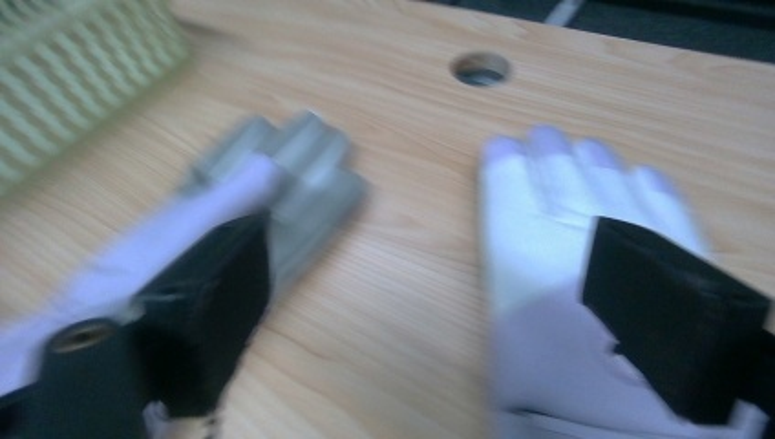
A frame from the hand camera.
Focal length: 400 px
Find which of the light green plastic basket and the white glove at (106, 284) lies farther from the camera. the light green plastic basket
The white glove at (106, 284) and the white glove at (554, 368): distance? 0.22 metres
